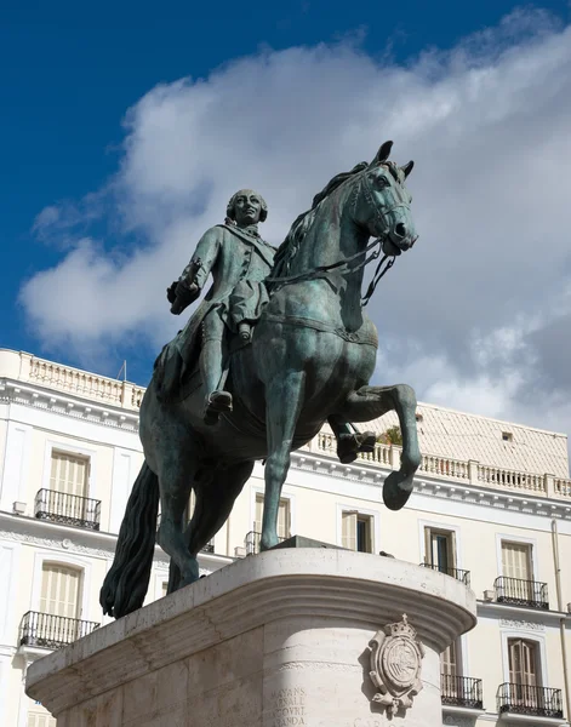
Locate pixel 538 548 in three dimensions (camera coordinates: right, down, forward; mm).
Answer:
(8440, 6158, 45875)

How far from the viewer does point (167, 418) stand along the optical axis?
10844 mm

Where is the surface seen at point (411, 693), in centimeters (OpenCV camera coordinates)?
(80, 209, 872)

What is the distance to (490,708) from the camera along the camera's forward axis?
42.3 metres

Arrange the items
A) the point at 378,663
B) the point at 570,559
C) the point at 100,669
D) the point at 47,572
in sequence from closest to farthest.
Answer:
the point at 378,663 < the point at 100,669 < the point at 47,572 < the point at 570,559

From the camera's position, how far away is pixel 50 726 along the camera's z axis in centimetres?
3481

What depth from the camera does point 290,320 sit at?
384 inches

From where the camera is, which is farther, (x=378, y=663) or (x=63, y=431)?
(x=63, y=431)

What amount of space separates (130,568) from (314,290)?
299 centimetres

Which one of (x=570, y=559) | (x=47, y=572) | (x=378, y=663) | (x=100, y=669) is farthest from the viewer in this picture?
(x=570, y=559)

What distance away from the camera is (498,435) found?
52.4m

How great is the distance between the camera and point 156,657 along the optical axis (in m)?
9.65

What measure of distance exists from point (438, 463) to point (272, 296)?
36.3 metres

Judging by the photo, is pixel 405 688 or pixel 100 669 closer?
pixel 405 688

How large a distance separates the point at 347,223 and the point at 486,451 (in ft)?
138

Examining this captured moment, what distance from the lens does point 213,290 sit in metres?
11.1

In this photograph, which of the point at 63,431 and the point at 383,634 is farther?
the point at 63,431

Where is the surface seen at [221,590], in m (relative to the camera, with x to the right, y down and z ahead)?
(-0.42, 1.47, 8.91)

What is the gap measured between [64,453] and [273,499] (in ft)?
95.4

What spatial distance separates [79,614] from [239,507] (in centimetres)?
592

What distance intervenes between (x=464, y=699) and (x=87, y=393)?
14.7 meters

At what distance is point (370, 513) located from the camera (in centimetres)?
4297

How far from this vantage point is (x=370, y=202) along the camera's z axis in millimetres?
9992
